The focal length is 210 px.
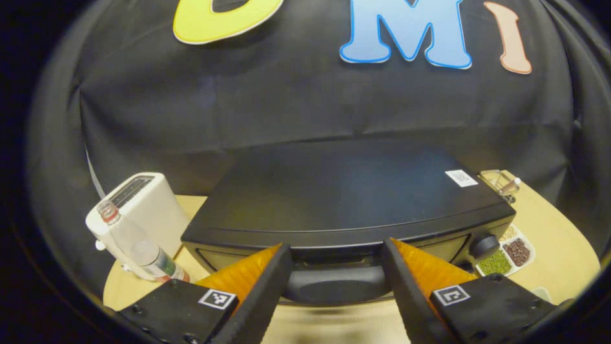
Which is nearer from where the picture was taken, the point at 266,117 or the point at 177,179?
the point at 266,117

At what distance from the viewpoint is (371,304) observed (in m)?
0.246

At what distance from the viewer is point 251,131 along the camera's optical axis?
1.535 feet

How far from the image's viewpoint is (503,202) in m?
0.141

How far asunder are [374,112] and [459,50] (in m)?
0.306

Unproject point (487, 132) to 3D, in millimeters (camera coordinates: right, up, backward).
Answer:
(523, 119, -412)

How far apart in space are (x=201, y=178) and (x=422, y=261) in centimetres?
58.7

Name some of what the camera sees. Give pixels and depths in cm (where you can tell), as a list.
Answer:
- control knob (484,244): 14.1 cm
- clear plastic bottle (137,244)
- black electric oven (344,192): 21.6 cm
- white toaster (141,208)

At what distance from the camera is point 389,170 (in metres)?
0.245

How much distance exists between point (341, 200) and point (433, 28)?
49.6 centimetres

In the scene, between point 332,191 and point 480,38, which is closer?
point 332,191

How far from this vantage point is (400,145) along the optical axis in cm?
31.3

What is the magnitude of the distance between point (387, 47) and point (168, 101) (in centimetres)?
55.7

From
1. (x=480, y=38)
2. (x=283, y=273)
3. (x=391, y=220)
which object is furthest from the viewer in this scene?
(x=480, y=38)

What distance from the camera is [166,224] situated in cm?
36.7

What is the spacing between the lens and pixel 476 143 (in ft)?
1.431

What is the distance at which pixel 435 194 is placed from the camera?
7.24 inches

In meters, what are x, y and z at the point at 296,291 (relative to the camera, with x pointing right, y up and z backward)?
(-0.011, -0.106, -0.136)
